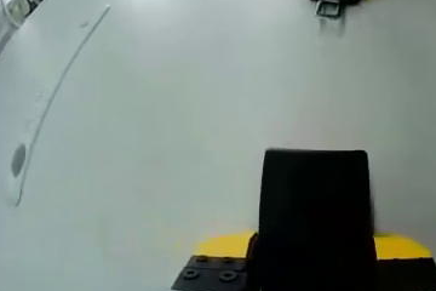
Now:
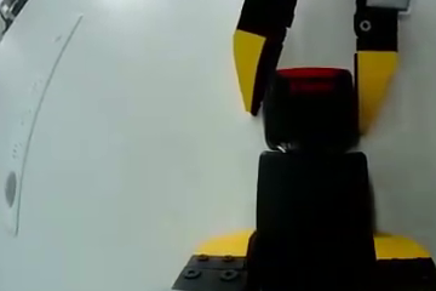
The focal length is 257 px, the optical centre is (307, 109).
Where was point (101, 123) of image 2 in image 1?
[117, 109]
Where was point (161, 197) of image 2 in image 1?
[168, 186]
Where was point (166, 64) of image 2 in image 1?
[188, 62]
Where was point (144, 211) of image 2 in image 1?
[149, 198]
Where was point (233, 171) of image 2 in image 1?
[242, 169]
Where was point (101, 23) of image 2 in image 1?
[127, 16]
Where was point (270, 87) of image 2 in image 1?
moved
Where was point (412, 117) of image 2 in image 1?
[422, 133]
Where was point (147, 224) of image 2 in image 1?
[150, 211]
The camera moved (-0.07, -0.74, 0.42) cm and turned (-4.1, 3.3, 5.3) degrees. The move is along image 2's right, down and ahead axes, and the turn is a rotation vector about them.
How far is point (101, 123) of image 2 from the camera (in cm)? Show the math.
Match in image 1: (117, 109)
Lens distortion: too large to triangulate
Depth ≈ 15.6 cm
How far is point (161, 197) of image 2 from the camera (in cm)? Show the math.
Match in image 1: (168, 186)
Lens distortion: too large to triangulate
Depth ≈ 13.3 cm
